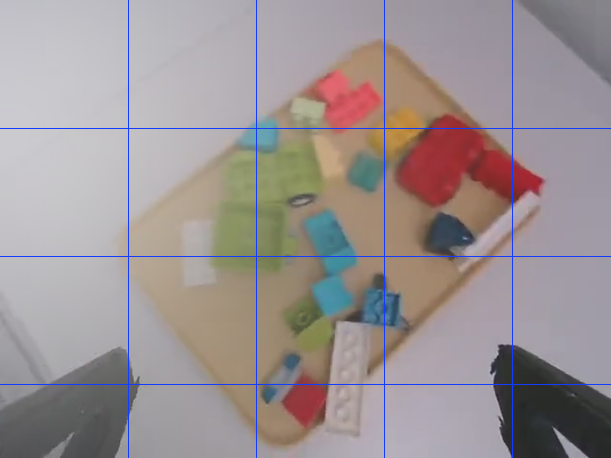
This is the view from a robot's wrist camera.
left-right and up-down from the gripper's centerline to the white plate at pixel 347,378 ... 3.0 centimetres right, then 19.1 centimetres down
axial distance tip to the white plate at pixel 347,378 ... 17.1 centimetres
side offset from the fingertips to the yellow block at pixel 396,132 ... 8.7 centimetres right
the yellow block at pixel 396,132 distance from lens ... 39.2 centimetres
